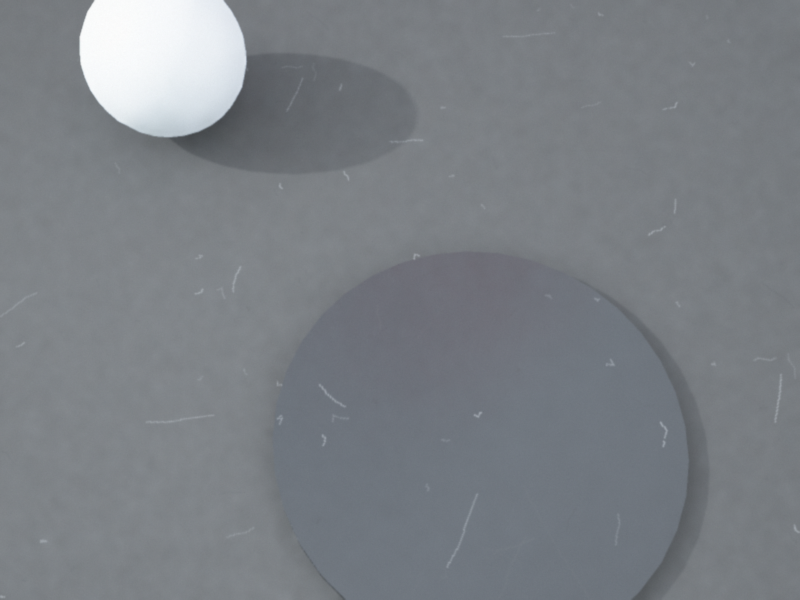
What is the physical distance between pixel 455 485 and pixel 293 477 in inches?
1.48

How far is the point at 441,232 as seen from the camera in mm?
234

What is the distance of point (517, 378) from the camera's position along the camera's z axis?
211 millimetres

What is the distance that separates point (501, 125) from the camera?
251 millimetres

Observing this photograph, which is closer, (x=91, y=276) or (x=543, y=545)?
(x=543, y=545)

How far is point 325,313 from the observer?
21.7cm

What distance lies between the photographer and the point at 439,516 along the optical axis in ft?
0.64

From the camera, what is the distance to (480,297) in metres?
0.22

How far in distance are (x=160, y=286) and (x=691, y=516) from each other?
0.14m

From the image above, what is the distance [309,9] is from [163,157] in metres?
0.07

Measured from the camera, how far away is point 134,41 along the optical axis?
0.688ft

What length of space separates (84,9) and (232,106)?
61 mm

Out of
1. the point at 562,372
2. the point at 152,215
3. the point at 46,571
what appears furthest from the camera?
the point at 152,215

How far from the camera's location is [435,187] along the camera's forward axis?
24.0 centimetres

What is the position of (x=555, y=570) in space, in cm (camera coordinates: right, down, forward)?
(3.5, 6.0, 19.1)

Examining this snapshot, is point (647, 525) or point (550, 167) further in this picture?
point (550, 167)

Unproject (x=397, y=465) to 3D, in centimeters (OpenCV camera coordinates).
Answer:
(-0.1, 3.9, 20.0)
